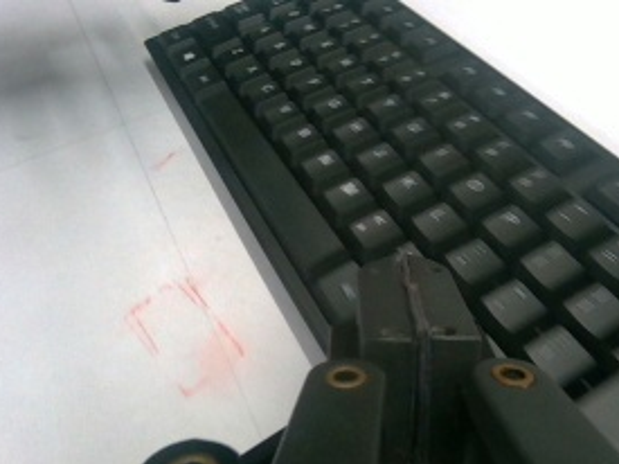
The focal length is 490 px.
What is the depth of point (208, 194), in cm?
20.8
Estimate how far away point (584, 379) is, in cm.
12.9
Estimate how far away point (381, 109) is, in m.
0.199
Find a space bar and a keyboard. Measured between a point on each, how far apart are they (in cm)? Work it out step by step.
Space bar: at (307, 239), depth ~ 16.7 cm
Keyboard: at (386, 152), depth ~ 18.5 cm
Offset in the image plane ~ 4.4 cm
Depth offset = 18.5 - 16.7 = 1.8 cm
Distance = sqrt(offset in the image plane**2 + depth offset**2) = sqrt(4.4**2 + 1.8**2) = 4.8 cm
